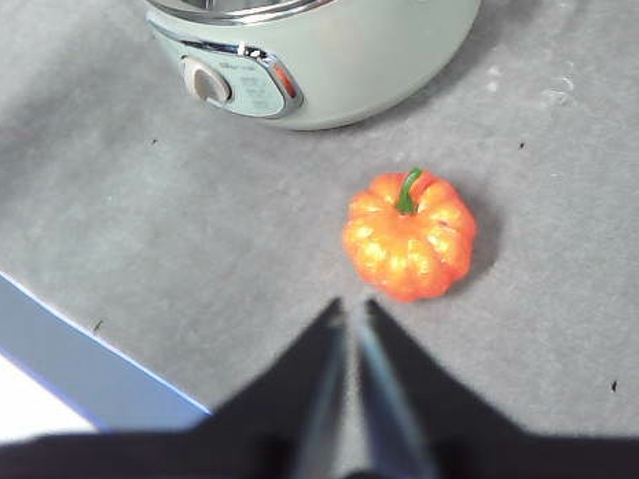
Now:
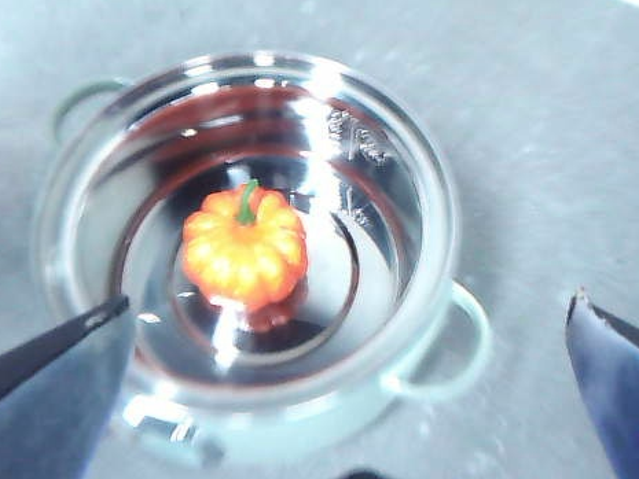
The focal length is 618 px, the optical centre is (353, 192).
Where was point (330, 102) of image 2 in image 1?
out of view
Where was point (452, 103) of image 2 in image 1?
out of view
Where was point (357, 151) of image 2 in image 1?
out of view
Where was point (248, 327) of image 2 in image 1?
hidden
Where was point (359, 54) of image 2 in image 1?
out of view
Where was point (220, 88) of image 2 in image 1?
out of view
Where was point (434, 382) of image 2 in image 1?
[497, 50]
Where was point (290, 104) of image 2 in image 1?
out of view
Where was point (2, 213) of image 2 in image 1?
[124, 27]
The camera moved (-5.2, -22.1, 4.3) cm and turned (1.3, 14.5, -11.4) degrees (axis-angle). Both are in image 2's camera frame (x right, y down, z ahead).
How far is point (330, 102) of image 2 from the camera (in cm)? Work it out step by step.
Same point in image 1: out of view, so can't triangulate
Estimated depth ≈ 40.6 cm
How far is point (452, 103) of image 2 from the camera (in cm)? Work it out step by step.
Same point in image 1: out of view, so can't triangulate
Estimated depth ≈ 56.9 cm
